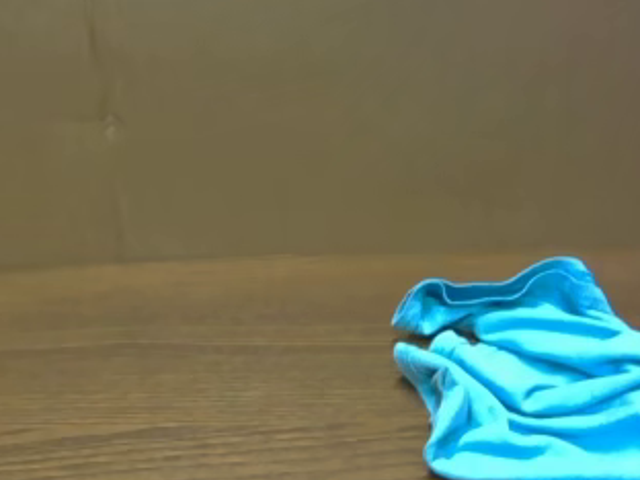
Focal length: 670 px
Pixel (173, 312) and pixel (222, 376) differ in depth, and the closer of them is pixel (222, 376).
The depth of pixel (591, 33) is 59 cm.
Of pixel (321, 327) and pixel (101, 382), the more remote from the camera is pixel (321, 327).
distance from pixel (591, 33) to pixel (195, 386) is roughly 42 cm
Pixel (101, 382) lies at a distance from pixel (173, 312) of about 11 cm.
